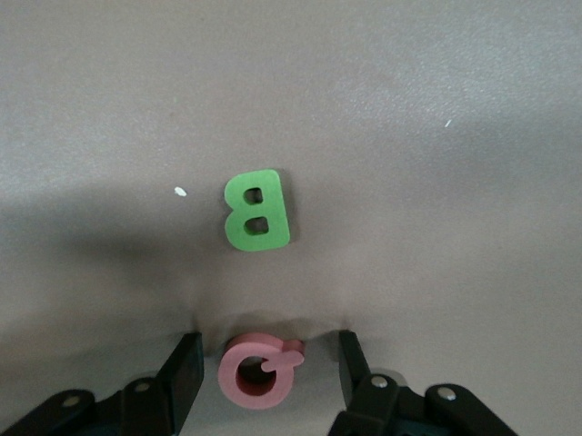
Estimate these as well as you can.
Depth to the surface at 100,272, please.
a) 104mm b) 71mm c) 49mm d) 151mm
d)
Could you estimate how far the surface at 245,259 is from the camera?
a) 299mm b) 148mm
b)
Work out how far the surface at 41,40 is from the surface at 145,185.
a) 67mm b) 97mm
a)
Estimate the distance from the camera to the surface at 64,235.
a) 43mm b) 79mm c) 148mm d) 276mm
c)
